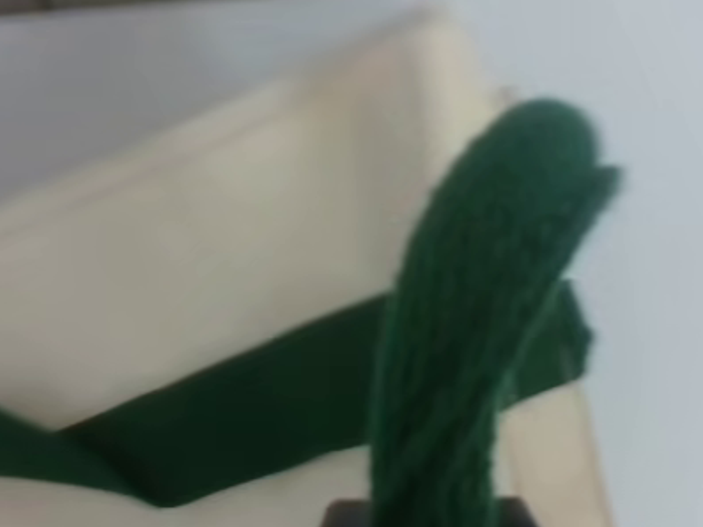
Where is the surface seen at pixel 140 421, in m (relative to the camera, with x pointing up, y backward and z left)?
(-0.063, -0.427, 0.083)

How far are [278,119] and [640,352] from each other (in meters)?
0.18

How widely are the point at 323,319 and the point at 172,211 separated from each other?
7.9 cm

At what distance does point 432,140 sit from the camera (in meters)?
0.45

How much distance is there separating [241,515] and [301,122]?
6.46 inches

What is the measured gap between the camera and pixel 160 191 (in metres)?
0.45

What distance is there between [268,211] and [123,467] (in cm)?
11.8

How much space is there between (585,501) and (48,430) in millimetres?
217

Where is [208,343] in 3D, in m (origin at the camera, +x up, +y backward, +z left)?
(-0.033, -0.436, 0.058)

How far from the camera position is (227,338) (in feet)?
1.43

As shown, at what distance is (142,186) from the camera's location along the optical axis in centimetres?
45.2

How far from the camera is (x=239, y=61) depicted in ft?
1.53

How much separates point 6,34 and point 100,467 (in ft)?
0.61

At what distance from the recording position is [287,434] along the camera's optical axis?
0.42m

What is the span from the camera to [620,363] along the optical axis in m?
0.45

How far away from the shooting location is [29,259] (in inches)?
17.47

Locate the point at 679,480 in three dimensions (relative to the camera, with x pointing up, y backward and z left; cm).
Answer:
(-9.0, -44.4, -13.6)

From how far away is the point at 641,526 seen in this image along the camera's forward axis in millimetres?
438
